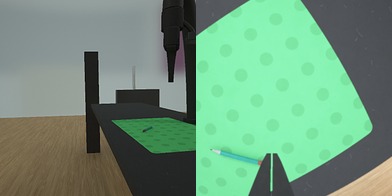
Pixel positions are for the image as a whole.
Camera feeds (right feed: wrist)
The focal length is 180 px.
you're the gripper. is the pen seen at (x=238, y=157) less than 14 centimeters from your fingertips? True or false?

false

